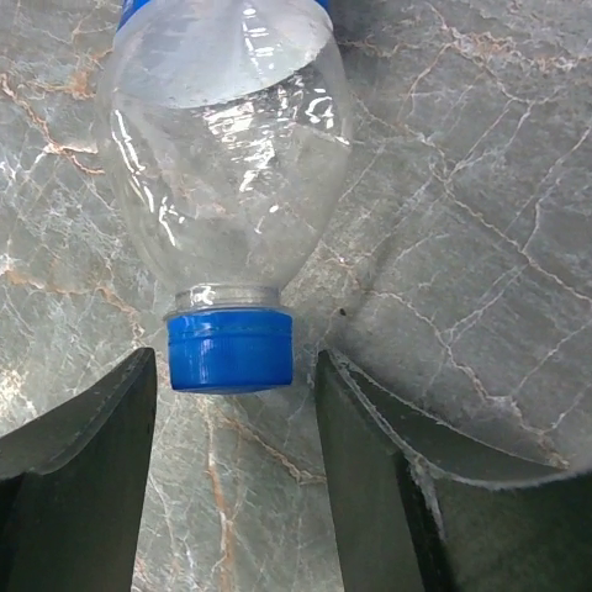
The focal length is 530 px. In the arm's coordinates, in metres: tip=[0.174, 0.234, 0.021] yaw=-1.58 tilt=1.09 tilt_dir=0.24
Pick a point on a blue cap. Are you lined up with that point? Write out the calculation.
Blue cap: at (227, 344)
Where the gripper would land, going straight down: (235, 357)
Gap right in the picture ≈ 0.013 m
Gap up in the picture ≈ 0.002 m
Picture right, in the arm's axes = (cos(yaw), sin(yaw)) = (cos(-1.58), sin(-1.58)) = (-0.009, -1.000)
Picture up, in the arm's axes = (-sin(yaw), cos(yaw)) = (1.000, -0.009)
Move = gap right · picture right + gap up · picture up = 0.013 · (-0.009, -1.000) + 0.002 · (1.000, -0.009) = (0.002, -0.013) m
Goal = tip + move = (0.174, 0.234) + (0.002, -0.013) = (0.176, 0.221) m
Distance to move = √(0.002² + (-0.013)²) = 0.013 m
Lined up (within 0.02 m)? 0.013 < 0.02, so yes
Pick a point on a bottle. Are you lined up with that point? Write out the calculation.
Bottle: at (223, 126)
Where the gripper would land, going straight down: (235, 357)
Gap right in the picture ≈ 0.015 m (measured parallel to the ground, though from here the point appears left of the landing spot)
Gap up in the picture ≈ 0.049 m
Picture right, in the arm's axes = (cos(yaw), sin(yaw)) = (cos(-1.58), sin(-1.58)) = (-0.009, -1.000)
Picture up, in the arm's axes = (-sin(yaw), cos(yaw)) = (1.000, -0.009)
Move = gap right · picture right + gap up · picture up = 0.015 · (-0.009, -1.000) + 0.049 · (1.000, -0.009) = (0.049, -0.015) m
Goal = tip + move = (0.174, 0.234) + (0.049, -0.015) = (0.223, 0.219) m
Distance to move = √(0.049² + (-0.015)²) = 0.051 m
Lined up (within 0.02 m)? 0.051 ≥ 0.02, so no
